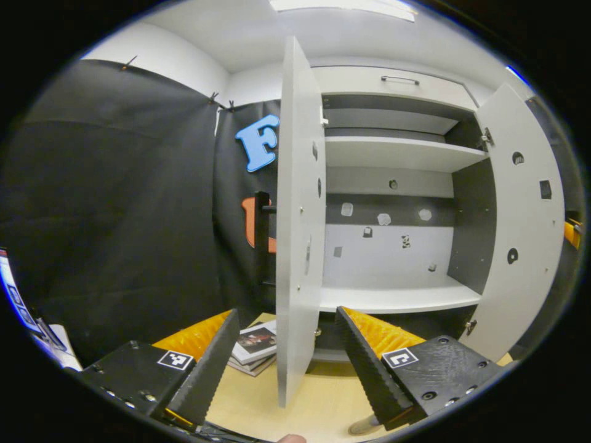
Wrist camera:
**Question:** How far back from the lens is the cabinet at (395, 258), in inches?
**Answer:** 24.3

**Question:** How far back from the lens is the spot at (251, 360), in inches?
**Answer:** 18.0

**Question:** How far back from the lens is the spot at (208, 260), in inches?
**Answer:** 36.2

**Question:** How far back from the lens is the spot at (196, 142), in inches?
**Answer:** 32.7

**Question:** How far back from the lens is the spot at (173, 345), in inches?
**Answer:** 2.8

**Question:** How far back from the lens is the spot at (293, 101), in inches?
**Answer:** 6.6

